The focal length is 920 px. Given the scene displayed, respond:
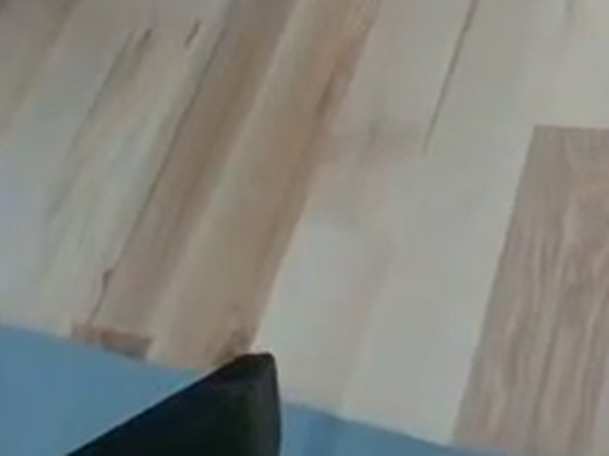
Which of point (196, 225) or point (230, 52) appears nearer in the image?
point (196, 225)

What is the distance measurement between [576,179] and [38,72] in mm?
287

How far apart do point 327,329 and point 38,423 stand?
0.121 metres

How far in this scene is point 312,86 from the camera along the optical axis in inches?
16.52

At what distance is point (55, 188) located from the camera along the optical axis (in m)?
0.446

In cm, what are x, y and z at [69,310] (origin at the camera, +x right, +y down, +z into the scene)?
(-9.7, 3.5, 40.6)

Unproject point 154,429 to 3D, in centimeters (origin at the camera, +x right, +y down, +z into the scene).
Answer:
(-1.3, 1.8, 8.6)

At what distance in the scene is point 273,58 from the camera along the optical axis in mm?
438

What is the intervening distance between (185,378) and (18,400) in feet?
0.239

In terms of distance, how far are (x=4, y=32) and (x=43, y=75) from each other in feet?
0.158

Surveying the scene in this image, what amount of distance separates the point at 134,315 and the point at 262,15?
16.1 cm

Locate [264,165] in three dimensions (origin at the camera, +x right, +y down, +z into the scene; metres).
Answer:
(-0.016, -0.027, 0.406)

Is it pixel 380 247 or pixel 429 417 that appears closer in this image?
pixel 429 417

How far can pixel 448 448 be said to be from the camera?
0.311m

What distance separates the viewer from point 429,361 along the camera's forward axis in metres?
0.332

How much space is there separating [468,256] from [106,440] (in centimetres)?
27.4

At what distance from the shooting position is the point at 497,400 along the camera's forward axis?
1.033 ft

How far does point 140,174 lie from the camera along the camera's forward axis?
43.0cm

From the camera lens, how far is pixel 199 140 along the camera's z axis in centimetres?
42.8

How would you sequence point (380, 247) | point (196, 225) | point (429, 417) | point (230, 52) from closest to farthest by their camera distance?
point (429, 417), point (380, 247), point (196, 225), point (230, 52)

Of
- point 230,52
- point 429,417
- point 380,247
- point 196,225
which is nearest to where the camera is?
point 429,417

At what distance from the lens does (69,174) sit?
446mm
